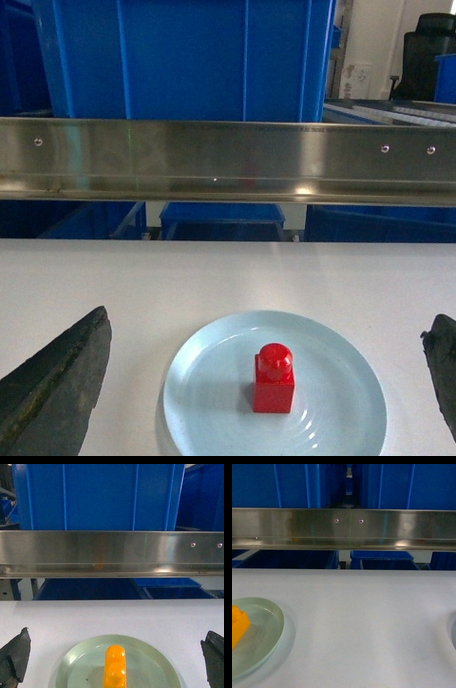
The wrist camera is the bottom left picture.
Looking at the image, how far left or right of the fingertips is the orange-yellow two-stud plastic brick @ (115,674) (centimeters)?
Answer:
1.9 centimeters to the right, roughly.
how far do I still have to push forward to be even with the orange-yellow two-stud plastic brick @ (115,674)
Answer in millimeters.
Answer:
Approx. 110 millimeters.
